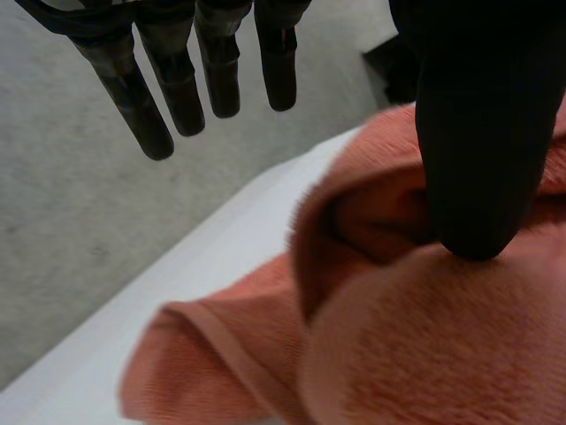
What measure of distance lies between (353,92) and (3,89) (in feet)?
3.88

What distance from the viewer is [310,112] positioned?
3.732 ft

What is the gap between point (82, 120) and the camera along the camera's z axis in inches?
23.19

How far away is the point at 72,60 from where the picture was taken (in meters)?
0.60

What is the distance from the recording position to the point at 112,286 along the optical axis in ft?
1.86

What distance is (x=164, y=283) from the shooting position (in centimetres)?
46.4

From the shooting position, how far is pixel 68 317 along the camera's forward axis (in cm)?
51.2

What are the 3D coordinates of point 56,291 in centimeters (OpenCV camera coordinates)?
(-33.6, 11.3, 50.8)

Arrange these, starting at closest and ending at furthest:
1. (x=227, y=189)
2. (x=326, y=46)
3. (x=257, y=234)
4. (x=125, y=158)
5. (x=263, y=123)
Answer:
(x=257, y=234) < (x=125, y=158) < (x=227, y=189) < (x=263, y=123) < (x=326, y=46)

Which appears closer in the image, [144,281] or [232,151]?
[144,281]

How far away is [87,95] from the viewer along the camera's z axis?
1.980 feet

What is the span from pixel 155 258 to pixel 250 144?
396 mm

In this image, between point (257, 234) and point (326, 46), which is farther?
point (326, 46)

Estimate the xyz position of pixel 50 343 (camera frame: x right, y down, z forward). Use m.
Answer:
(-0.331, 0.183, 0.489)

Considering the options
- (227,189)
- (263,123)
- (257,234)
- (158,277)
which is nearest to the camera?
(257,234)

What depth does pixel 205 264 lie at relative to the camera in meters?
0.44

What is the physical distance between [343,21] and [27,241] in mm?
1459

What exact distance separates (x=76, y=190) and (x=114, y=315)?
22.8cm

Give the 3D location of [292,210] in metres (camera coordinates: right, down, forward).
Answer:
(0.011, -0.007, 0.445)

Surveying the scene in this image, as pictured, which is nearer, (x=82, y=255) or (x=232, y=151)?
(x=82, y=255)

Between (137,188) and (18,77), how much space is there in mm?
240

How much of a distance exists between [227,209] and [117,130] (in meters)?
0.25

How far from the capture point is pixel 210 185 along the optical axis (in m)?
0.76
